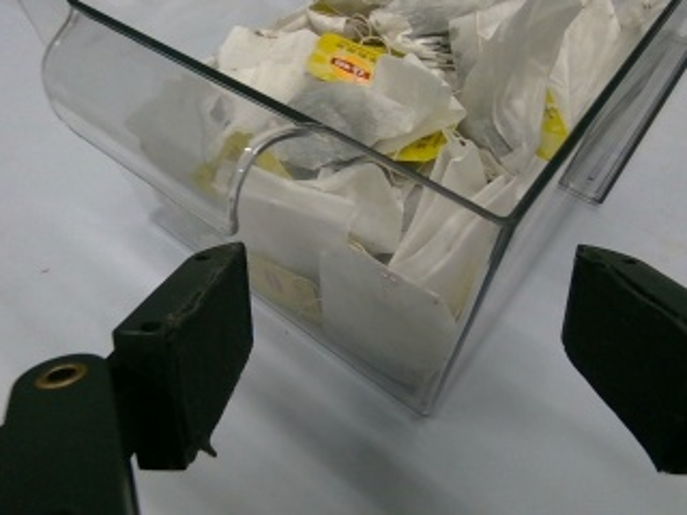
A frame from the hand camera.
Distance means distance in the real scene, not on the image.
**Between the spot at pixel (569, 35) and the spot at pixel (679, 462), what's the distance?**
About 13.3 cm.

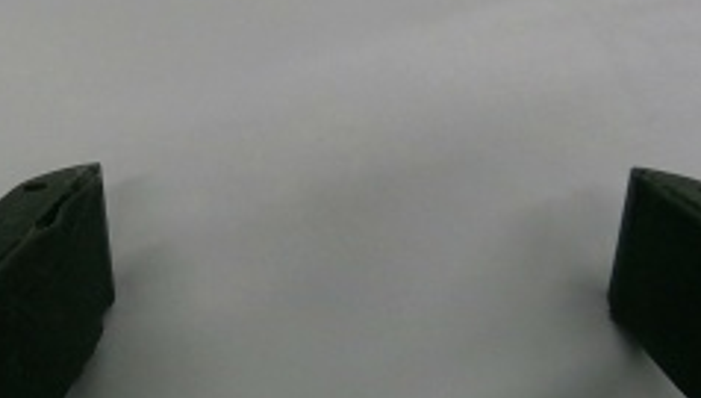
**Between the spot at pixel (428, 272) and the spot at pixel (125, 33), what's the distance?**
About 7.9 cm.

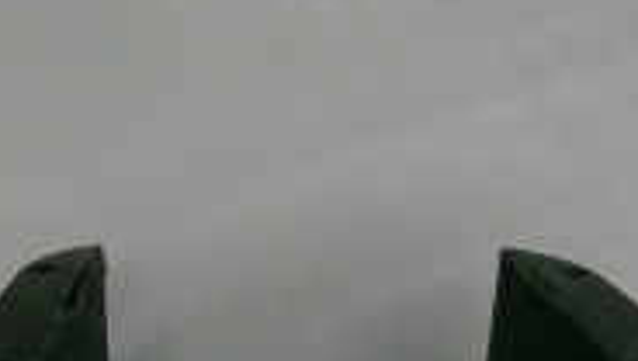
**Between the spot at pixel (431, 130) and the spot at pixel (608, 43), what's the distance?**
About 4.6 cm.

